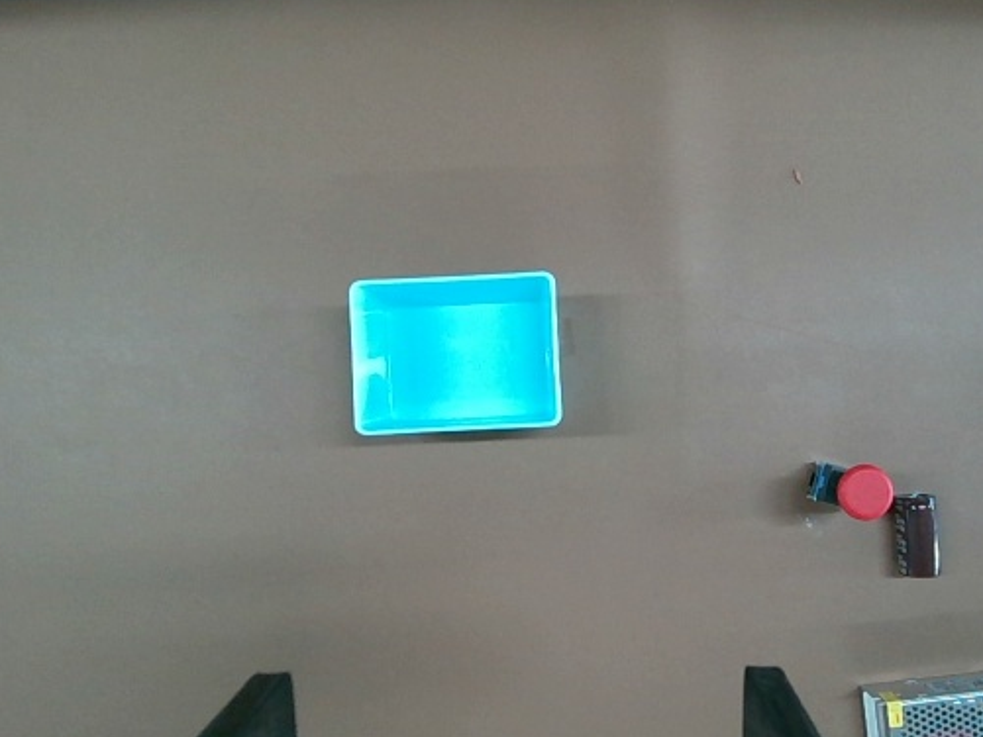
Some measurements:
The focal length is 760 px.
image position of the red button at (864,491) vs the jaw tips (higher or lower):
higher
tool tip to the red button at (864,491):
41 cm
